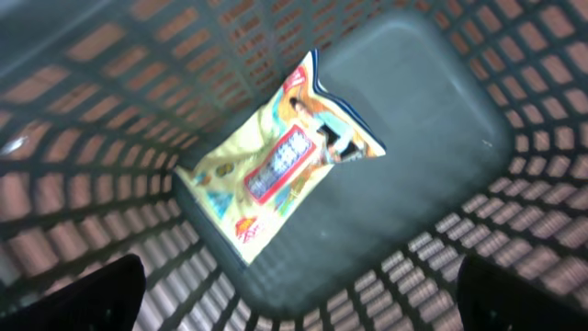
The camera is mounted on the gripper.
(1) Find the real distance, not the image one, between the spot at (342, 295) and the spot at (240, 308). Give it in cm.
Solution: 10.6 cm.
(2) Distance of the spot at (499, 237) relative to the spot at (511, 258)? Give it in cm.
Solution: 3.0 cm.
(3) depth of the spot at (429, 147)
Give it in cm.
Solution: 32.8 cm.
(4) Say which is more distant from the camera: the spot at (511, 258) or the spot at (240, 308).
Solution: The spot at (240, 308).
(5) What's the depth to the spot at (392, 104)? Give it in cm.
Solution: 32.9 cm.
